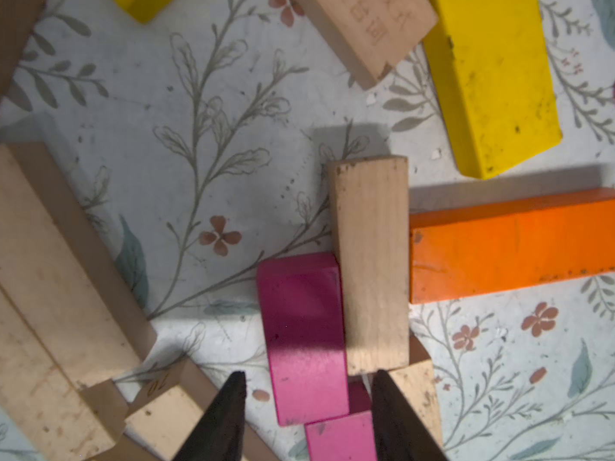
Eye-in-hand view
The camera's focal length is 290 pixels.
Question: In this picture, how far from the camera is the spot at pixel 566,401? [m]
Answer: Looks like 0.15 m.

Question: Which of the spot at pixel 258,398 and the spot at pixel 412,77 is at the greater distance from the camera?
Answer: The spot at pixel 258,398 is the farther one.

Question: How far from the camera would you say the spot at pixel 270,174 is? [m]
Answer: Approximately 0.10 m.

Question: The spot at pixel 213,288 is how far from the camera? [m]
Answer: Roughly 0.11 m from the viewpoint.

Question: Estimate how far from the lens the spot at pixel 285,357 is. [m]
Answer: The camera is 0.11 m from the spot at pixel 285,357.

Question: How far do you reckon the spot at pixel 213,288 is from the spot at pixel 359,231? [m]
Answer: About 0.06 m apart.

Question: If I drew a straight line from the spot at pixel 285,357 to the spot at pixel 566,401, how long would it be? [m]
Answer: It's about 0.15 m.

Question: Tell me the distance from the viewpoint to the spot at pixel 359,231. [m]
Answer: Around 0.10 m.

